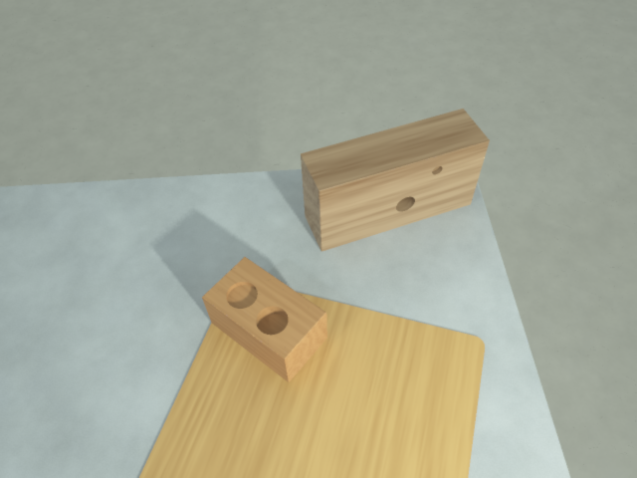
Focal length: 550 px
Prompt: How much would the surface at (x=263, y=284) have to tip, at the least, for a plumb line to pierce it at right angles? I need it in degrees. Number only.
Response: 0

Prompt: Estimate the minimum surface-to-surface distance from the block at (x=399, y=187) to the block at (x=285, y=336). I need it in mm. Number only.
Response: 63

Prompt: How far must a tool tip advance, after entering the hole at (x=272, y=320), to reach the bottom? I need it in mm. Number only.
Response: 11

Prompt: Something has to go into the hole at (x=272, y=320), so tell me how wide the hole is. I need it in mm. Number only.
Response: 23

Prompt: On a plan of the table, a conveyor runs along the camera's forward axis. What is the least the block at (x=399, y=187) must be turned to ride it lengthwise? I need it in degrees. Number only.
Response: 72

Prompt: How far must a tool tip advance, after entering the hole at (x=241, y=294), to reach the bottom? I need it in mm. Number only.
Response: 5

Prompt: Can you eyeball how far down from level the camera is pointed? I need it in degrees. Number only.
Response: 53

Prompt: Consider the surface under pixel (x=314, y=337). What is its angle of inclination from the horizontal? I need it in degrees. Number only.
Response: 90

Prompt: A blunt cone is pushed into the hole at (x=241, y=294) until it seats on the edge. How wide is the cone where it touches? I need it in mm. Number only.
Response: 23

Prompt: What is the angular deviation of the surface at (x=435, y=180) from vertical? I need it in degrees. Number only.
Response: 0

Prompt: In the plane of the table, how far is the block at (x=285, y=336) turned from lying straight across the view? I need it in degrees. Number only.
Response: 39

